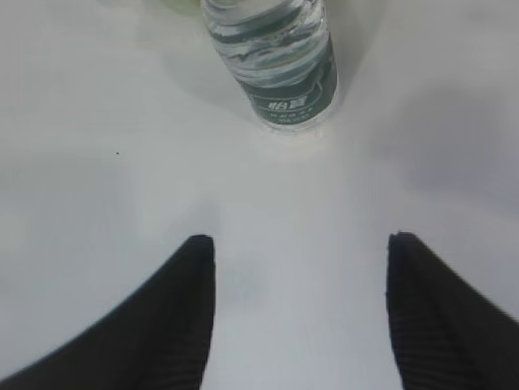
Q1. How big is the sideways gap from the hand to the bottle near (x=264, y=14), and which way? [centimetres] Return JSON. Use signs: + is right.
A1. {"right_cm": -1.5}

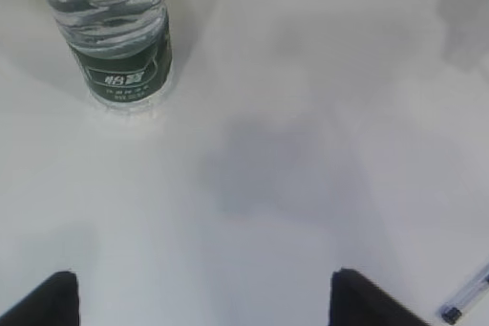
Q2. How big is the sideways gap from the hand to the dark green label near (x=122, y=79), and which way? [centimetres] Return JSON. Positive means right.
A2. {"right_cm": -4.7}

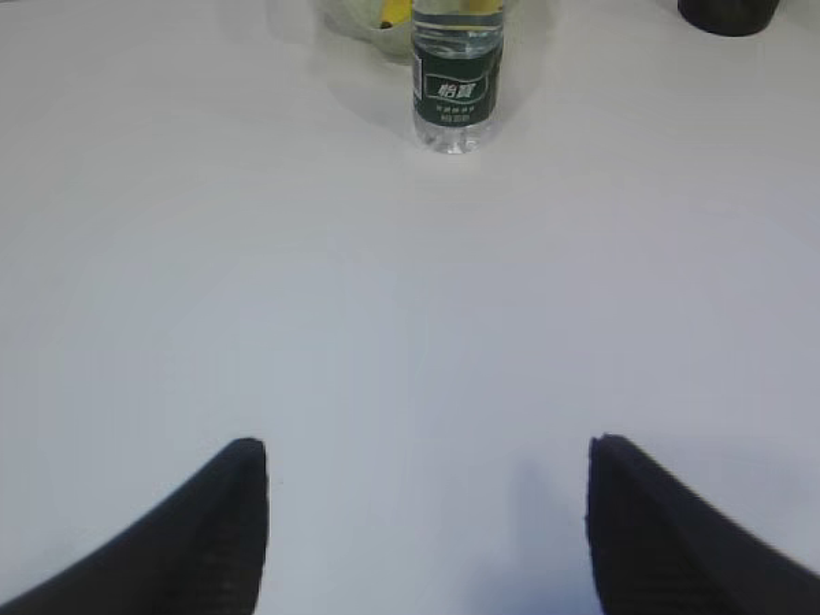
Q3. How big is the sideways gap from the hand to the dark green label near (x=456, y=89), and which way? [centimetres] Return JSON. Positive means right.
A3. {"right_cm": 2.2}

